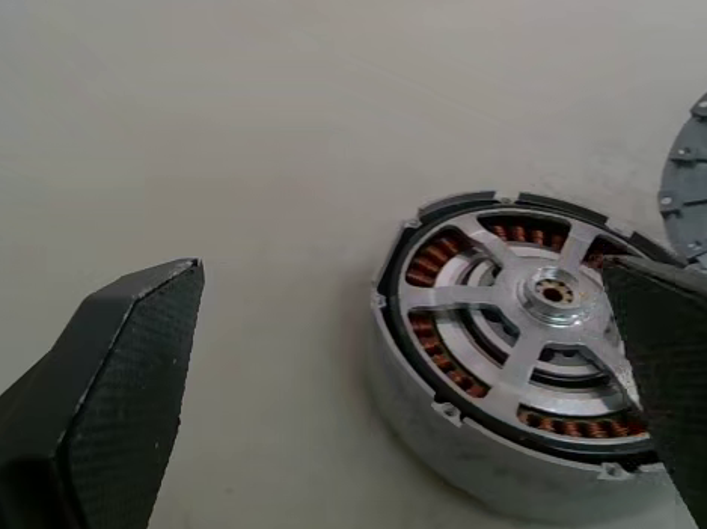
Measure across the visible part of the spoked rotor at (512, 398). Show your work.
Physical size ≈ 9.7 cm
Edge pixels: (492, 194), (525, 516)
Size in pixels = √((525 - 492)² + (516 - 194)²) = 324 px
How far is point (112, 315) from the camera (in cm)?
7.1
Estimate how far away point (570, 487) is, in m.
0.13
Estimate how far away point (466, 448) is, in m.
0.14
